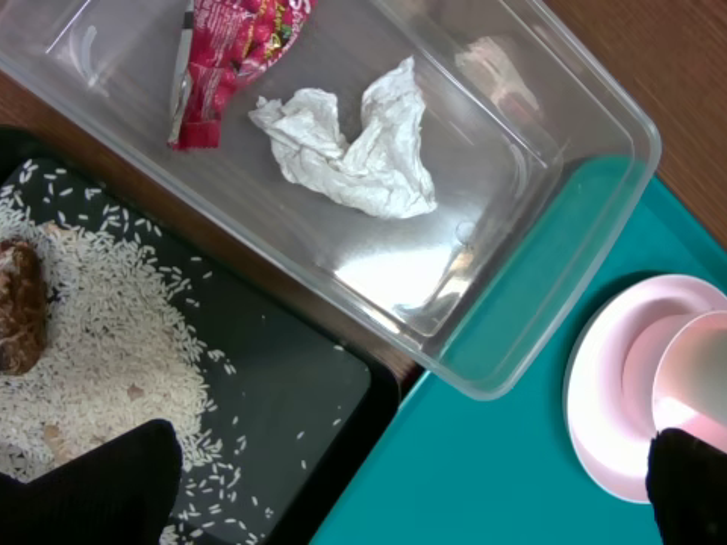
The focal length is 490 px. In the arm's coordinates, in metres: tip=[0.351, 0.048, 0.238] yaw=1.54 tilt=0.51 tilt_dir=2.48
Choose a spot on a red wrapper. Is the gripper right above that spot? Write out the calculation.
Red wrapper: pixel (241, 32)
Where the gripper would land: (300, 305)
Error right in the image ≈ -0.036 m
Error up in the image ≈ 0.159 m
Image right, in the arm's axes = (cos(yaw), sin(yaw)) = (cos(1.54), sin(1.54)) = (0.031, 1.000)
Image up, in the arm's axes = (-sin(yaw), cos(yaw)) = (-1.000, 0.031)
Move = error right × image right + error up × image up = -0.036 × (0.031, 1.000) + 0.159 × (-1.000, 0.031) = (-0.160, -0.031) m
Target = tip + move = (0.351, 0.048) + (-0.160, -0.031) = (0.191, 0.017) m
Distance to move = √((-0.160)² + (-0.031)²) = 0.163 m
Lined up (within 0.02 m)? 0.163 ≥ 0.02, so no
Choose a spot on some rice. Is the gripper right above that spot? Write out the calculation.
Rice: pixel (123, 345)
Where the gripper would land: (300, 305)
Error right in the image ≈ -0.104 m
Error up in the image ≈ -0.022 m
Image right, in the arm's axes = (cos(yaw), sin(yaw)) = (cos(1.54), sin(1.54)) = (0.031, 1.000)
Image up, in the arm's axes = (-sin(yaw), cos(yaw)) = (-1.000, 0.031)
Move = error right × image right + error up × image up = -0.104 × (0.031, 1.000) + (-0.022) × (-1.000, 0.031) = (0.019, -0.105) m
Target = tip + move = (0.351, 0.048) + (0.019, -0.105) = (0.370, -0.057) m
Distance to move = √(0.019² + (-0.105)²) = 0.107 m
Lined up (within 0.02 m)? 0.107 ≥ 0.02, so no
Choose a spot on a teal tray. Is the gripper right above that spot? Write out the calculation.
Teal tray: pixel (470, 477)
Where the gripper would land: (300, 305)
Error right in the image ≈ 0.124 m
Error up in the image ≈ -0.133 m
Image right, in the arm's axes = (cos(yaw), sin(yaw)) = (cos(1.54), sin(1.54)) = (0.031, 1.000)
Image up, in the arm's axes = (-sin(yaw), cos(yaw)) = (-1.000, 0.031)
Move = error right × image right + error up × image up = 0.124 × (0.031, 1.000) + (-0.133) × (-1.000, 0.031) = (0.137, 0.120) m
Target = tip + move = (0.351, 0.048) + (0.137, 0.120) = (0.488, 0.168) m
Distance to move = √(0.137² + 0.120²) = 0.182 m
Lined up (within 0.02 m)? 0.182 ≥ 0.02, so no
